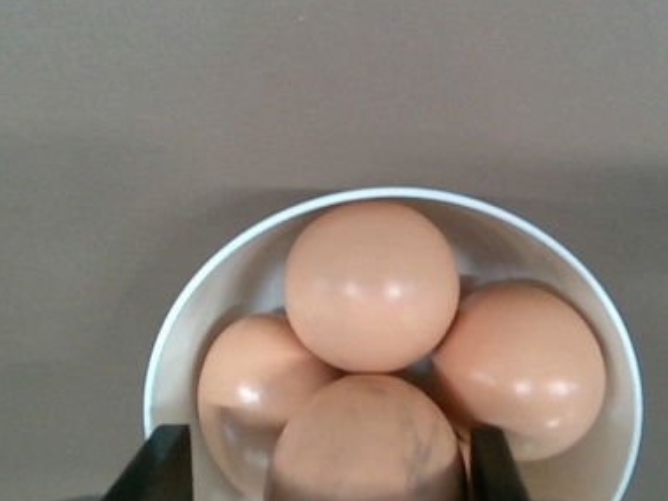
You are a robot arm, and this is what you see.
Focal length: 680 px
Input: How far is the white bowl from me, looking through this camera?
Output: approx. 17.9 centimetres
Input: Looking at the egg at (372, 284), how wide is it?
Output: approx. 4.0 centimetres
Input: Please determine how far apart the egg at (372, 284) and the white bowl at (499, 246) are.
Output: approx. 4.7 centimetres
